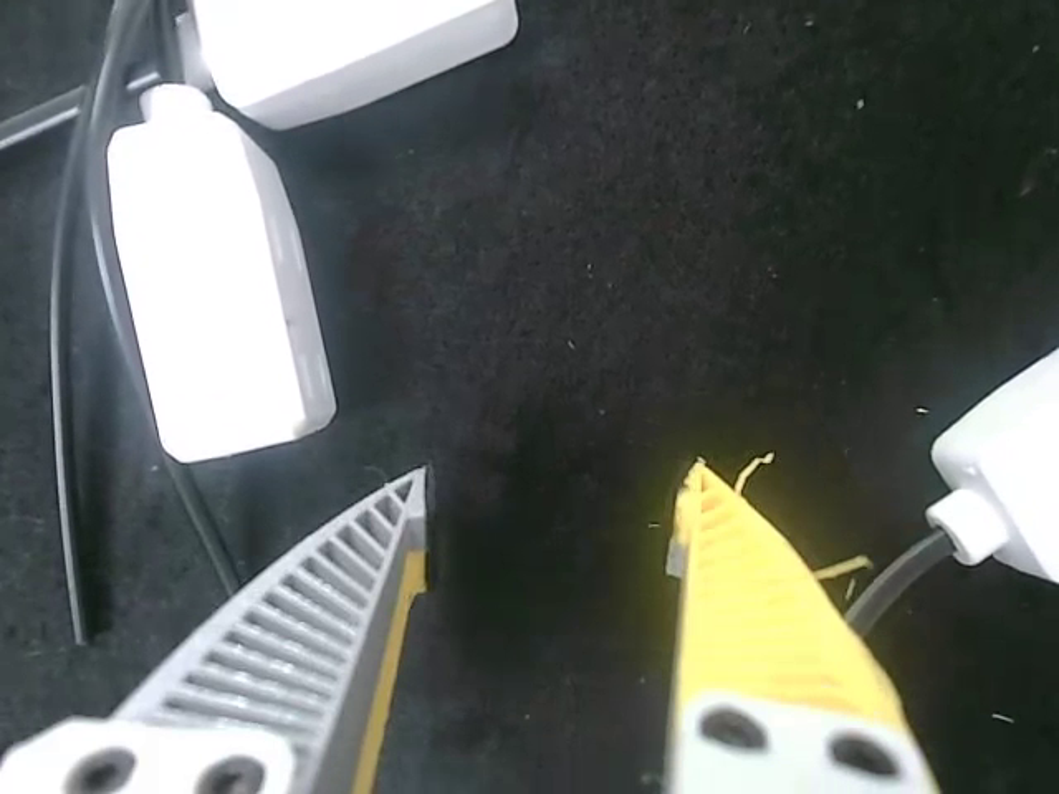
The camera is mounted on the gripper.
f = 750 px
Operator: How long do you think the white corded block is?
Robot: Probably 2.3 inches.
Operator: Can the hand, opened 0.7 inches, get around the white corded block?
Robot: no
